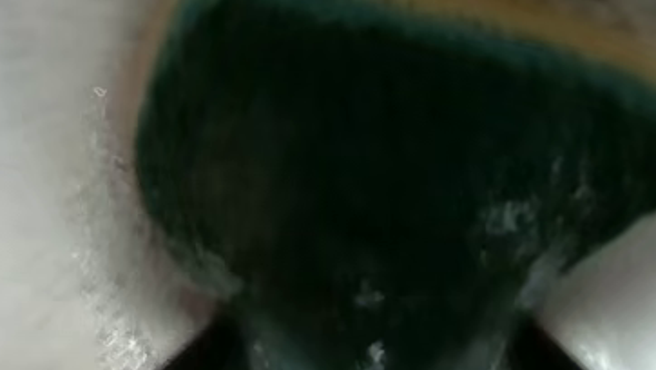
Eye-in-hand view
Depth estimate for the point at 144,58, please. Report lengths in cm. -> ~7.3 cm
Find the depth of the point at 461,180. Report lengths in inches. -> ~2.8 in
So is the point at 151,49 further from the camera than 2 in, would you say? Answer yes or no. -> yes
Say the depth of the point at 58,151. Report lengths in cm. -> ~8.1 cm
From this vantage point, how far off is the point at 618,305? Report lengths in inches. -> ~3.4 in
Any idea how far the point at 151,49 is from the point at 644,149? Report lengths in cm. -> ~6.3 cm
